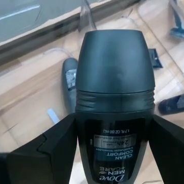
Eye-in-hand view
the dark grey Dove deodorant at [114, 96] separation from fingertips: 35mm.
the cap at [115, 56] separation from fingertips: 47mm.
